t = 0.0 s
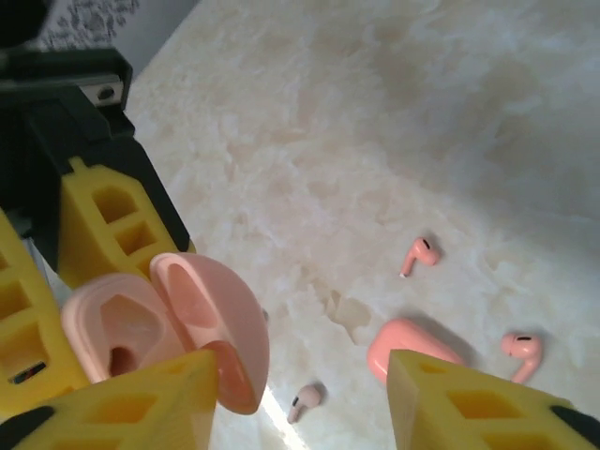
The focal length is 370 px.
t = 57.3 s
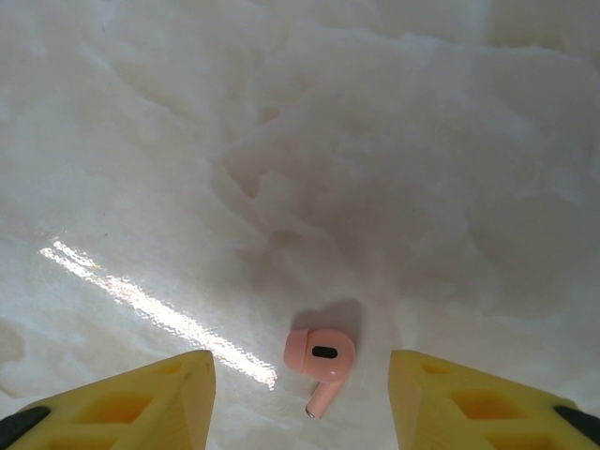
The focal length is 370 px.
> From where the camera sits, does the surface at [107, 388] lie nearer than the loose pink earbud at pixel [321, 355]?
Yep.
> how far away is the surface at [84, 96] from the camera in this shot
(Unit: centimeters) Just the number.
10.0
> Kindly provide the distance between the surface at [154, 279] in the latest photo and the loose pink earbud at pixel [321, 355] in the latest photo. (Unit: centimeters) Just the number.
5.5
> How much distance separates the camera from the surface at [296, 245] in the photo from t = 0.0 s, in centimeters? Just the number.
32.9
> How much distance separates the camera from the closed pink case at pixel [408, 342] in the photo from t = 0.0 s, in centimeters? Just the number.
23.8
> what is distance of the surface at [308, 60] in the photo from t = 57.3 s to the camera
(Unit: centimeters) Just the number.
9.6
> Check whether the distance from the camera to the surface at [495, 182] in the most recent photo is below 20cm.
Yep.
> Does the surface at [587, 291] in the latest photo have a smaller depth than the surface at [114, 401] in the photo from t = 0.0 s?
Nope.
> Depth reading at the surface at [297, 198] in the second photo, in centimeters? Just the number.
10.6
